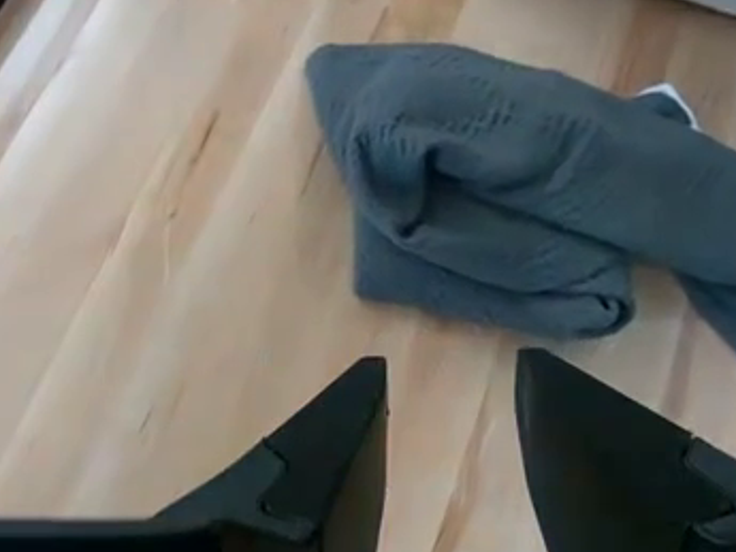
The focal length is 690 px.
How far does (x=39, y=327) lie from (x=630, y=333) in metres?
0.316

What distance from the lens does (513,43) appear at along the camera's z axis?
1.362 ft

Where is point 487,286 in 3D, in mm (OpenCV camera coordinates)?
(61, 5, 353)

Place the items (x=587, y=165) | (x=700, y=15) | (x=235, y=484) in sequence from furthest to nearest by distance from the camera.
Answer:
(x=700, y=15), (x=587, y=165), (x=235, y=484)

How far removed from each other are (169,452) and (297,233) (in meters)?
0.133

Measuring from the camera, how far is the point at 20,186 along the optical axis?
40.2cm

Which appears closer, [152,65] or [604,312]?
[604,312]

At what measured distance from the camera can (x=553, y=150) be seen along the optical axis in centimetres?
32.3

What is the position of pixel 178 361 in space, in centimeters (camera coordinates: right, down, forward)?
(-10.0, 4.5, 37.0)

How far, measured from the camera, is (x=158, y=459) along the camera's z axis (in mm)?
356

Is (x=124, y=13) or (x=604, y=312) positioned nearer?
(x=604, y=312)

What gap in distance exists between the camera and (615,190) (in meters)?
0.330

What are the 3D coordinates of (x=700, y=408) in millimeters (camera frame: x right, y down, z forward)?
(171, 68, 348)

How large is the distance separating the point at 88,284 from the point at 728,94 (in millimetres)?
384

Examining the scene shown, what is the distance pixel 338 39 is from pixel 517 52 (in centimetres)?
10.9

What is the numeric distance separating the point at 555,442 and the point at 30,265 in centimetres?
36.8

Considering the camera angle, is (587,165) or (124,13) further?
(124,13)

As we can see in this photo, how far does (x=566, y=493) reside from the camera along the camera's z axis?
85mm

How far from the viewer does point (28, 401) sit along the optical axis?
0.368m

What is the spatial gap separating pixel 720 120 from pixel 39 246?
0.397m

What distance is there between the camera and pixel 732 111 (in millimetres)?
395

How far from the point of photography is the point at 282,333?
37.1cm

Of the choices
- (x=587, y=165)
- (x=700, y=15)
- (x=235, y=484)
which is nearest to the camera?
(x=235, y=484)
